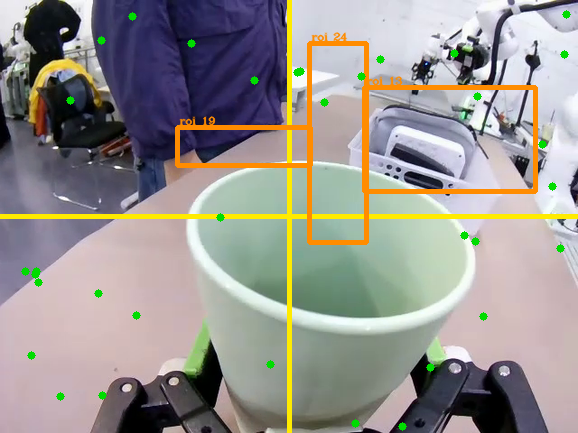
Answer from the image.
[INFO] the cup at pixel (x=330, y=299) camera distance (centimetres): 14.1
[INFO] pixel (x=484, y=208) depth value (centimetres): 38.1
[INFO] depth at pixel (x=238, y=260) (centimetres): 11.9
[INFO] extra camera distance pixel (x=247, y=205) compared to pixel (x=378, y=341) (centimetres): 5.4
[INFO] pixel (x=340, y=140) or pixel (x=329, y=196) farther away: pixel (x=340, y=140)
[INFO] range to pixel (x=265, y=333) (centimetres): 6.5
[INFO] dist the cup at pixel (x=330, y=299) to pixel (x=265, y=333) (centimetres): 7.9
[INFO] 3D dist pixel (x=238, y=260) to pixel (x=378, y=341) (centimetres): 7.0
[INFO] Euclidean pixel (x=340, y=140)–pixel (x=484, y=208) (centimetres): 34.7
